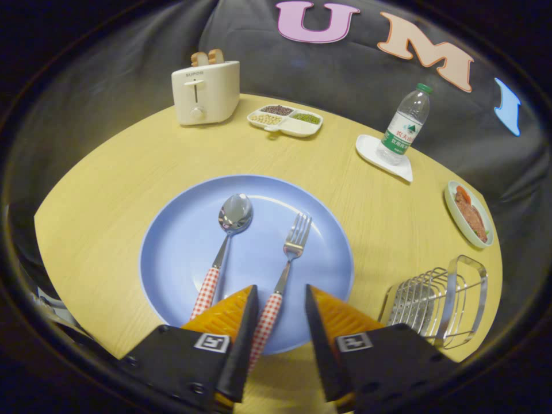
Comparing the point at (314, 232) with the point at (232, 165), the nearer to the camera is the point at (314, 232).
